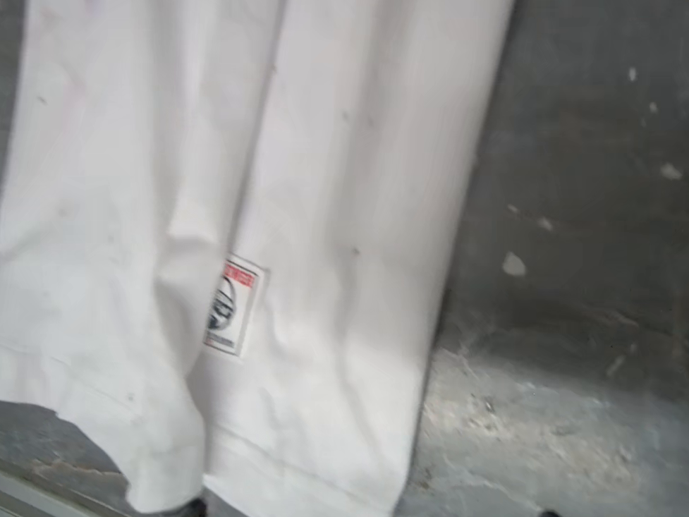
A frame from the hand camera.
Prompt: Which one is more in the foreground, pixel (x=56, y=278) or pixel (x=503, y=257)?
(A) pixel (x=56, y=278)
(B) pixel (x=503, y=257)
Response: B

Prompt: Between pixel (x=513, y=323) and pixel (x=13, y=297), how much farther out is the latter?
(A) 2 centimeters
(B) 11 centimeters
(C) 3 centimeters
(D) 6 centimeters
Response: D

Prompt: Please tell me the depth of pixel (x=334, y=224) as seen from the camera.
(A) 6 centimeters
(B) 11 centimeters
(C) 18 centimeters
Response: C

Prompt: Find the depth of pixel (x=256, y=424).
(A) 11 centimeters
(B) 6 centimeters
(C) 20 centimeters
Response: C

